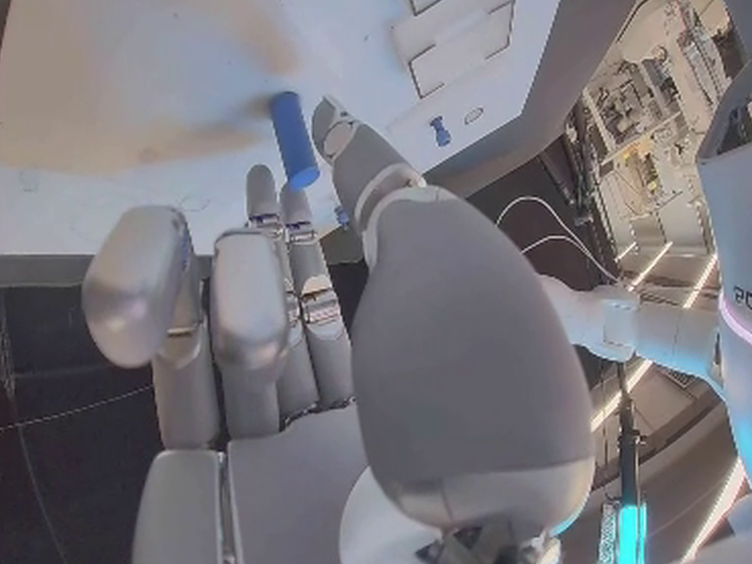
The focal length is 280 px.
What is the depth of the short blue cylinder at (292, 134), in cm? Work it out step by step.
Actual size ≈ 4.5 cm
Edge pixels: (282, 95), (306, 185)
Apparent size = √((306 - 282)² + (185 - 95)²) = 93 px
Distance from the camera = focal length · actual size / apparent size = 280 · 4.5 / 93 = 13.5 cm
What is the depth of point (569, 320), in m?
0.379
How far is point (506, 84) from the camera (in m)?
0.243
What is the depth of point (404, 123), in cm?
22.8
